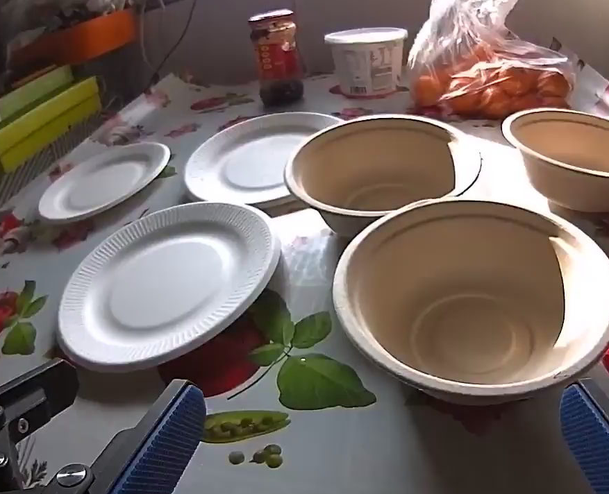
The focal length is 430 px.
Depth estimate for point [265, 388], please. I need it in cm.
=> About 20.9 centimeters.
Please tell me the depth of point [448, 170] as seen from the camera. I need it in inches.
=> Looks like 11.6 inches.
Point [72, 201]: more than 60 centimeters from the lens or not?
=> No.
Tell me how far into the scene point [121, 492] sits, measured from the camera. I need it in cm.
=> It's about 6.8 centimeters away.
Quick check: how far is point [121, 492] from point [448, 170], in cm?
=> Close to 28.5 centimeters.
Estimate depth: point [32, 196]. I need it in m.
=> Looks like 0.482 meters.
